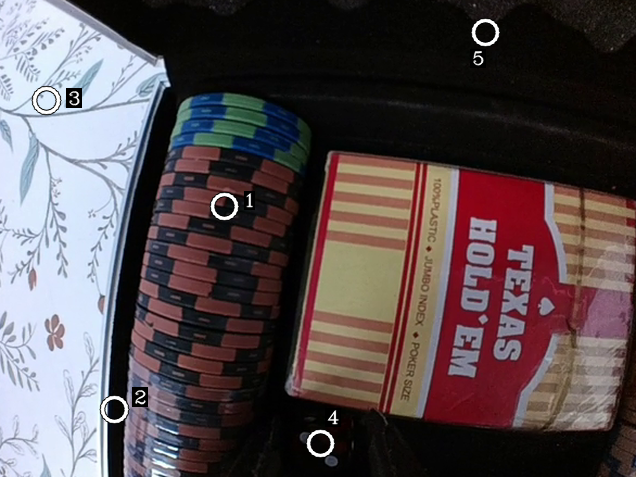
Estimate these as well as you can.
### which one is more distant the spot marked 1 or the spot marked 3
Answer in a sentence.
From the camera's viewpoint, the farther of the spot marked 1 and the spot marked 3 is the spot marked 3.

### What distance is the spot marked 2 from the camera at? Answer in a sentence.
The distance between the camera and the spot marked 2 comes out to 0.092 metres.

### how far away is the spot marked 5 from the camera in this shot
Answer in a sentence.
From the look of it, the spot marked 5 is 0.073 metres from the camera.

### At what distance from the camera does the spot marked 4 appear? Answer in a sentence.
The distance from the camera to the spot marked 4 is 0.089 metres.

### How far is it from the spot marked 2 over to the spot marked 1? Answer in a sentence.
The estimated distance from the spot marked 1 to the spot marked 2 is 0.071 metres.

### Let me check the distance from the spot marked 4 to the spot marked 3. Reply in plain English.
Straight-line distance, the spot marked 4 to the spot marked 3: 0.218 metres.

